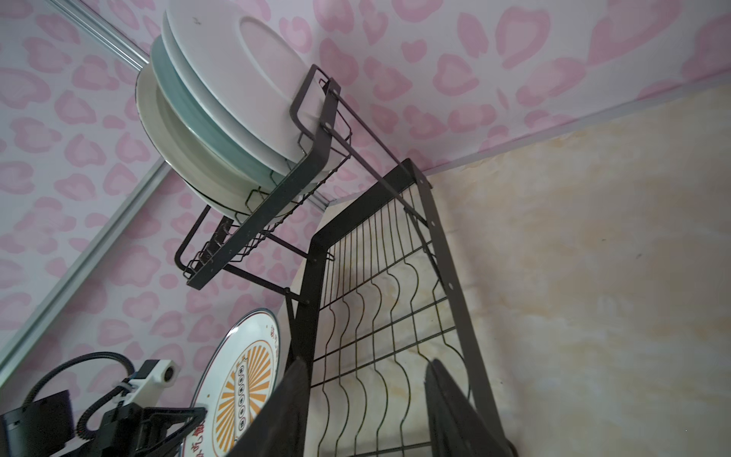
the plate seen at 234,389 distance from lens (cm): 34.7
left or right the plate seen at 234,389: left
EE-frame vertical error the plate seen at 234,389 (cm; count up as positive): -24.8
